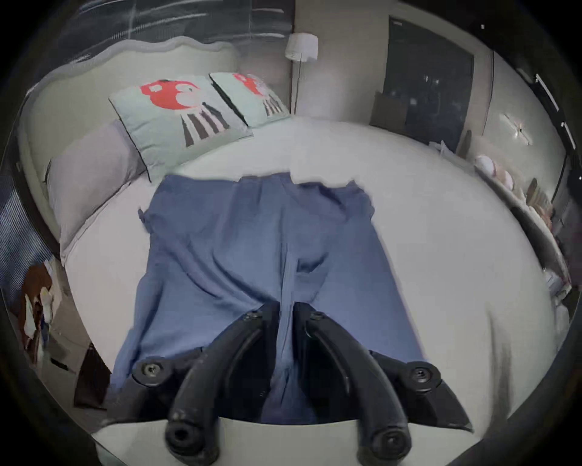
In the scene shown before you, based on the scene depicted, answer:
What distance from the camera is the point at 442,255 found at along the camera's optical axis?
20.8 cm

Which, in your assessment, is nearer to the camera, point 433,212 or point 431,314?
point 431,314

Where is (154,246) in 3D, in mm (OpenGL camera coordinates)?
(-188, -19, -187)

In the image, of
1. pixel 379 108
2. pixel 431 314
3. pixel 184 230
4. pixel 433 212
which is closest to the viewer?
pixel 431 314

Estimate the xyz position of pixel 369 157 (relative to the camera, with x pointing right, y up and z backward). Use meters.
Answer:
(0.246, 0.238, -0.477)

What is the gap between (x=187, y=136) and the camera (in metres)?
0.37

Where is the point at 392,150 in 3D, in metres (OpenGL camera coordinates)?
(0.421, 0.342, -0.587)

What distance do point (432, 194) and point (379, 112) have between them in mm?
1615

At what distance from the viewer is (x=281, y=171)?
360mm

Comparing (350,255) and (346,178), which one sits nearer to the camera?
(350,255)

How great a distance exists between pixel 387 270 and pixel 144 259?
1.054ft

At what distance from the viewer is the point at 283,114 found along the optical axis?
856mm

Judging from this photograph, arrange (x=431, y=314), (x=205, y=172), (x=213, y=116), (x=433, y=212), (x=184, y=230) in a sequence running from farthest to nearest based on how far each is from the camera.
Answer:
(x=213, y=116), (x=205, y=172), (x=433, y=212), (x=184, y=230), (x=431, y=314)

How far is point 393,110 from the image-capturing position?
1.29 metres

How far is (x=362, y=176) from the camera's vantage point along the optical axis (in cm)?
36.7

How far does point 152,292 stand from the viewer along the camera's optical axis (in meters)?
0.14

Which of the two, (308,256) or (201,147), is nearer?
(308,256)

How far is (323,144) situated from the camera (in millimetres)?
532

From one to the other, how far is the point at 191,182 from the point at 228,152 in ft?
0.71

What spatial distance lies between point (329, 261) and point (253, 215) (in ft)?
0.38

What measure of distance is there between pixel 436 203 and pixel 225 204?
0.45 metres

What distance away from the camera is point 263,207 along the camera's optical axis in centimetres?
23.5

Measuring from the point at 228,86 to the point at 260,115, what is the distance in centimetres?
24.0
